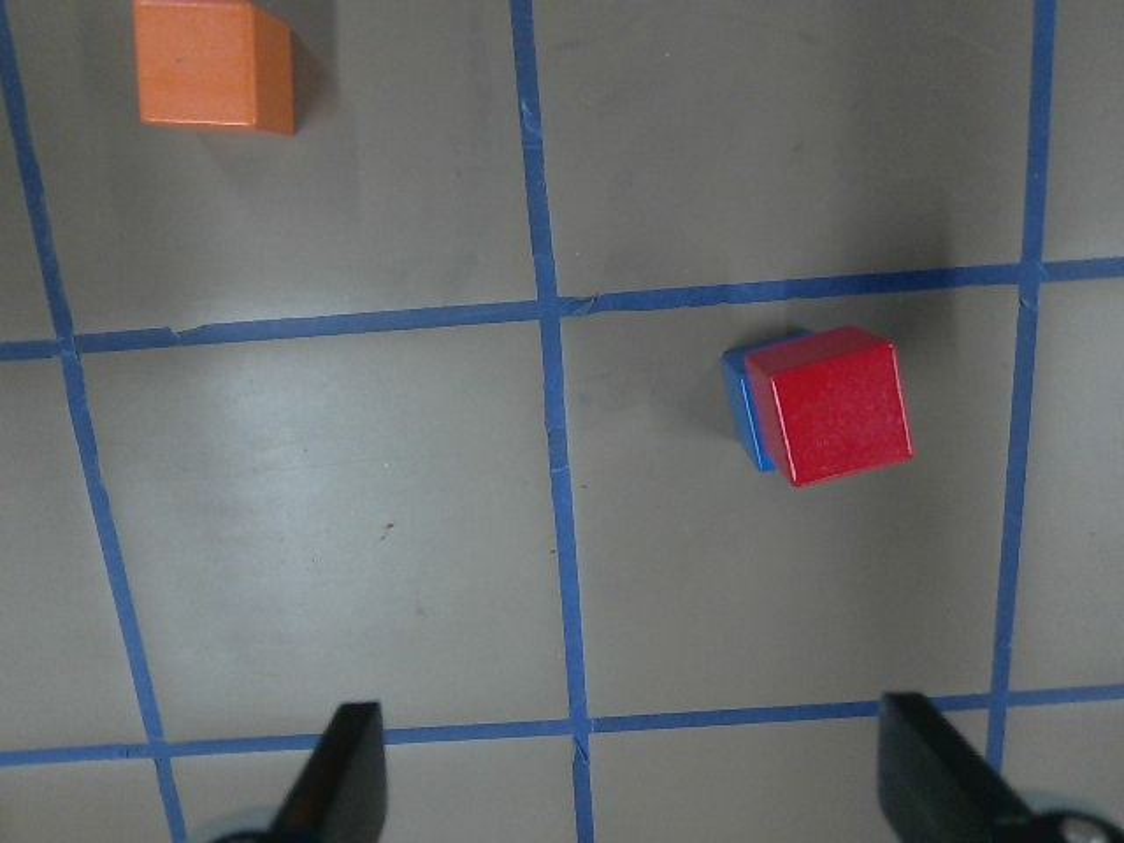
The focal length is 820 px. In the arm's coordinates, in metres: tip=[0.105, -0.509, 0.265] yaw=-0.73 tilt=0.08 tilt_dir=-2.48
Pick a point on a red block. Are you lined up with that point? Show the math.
Red block: pixel (829, 403)
Going straight down, the gripper lands at: (596, 437)
Error right in the picture ≈ 0.092 m
Error up in the picture ≈ 0.031 m
Picture right, in the arm's axes = (cos(yaw), sin(yaw)) = (cos(-0.73), sin(-0.73)) = (0.745, -0.667)
Picture up, in the arm's axes = (-sin(yaw), cos(yaw)) = (0.667, 0.745)
Move = error right × picture right + error up × picture up = 0.092 × (0.745, -0.667) + 0.031 × (0.667, 0.745) = (0.089, -0.038) m
Goal = tip + move = (0.105, -0.509) + (0.089, -0.038) = (0.194, -0.547) m
Distance to move = √(0.089² + (-0.038)²) = 0.097 m
Lined up (within 0.02 m)? 0.097 ≥ 0.02, so no
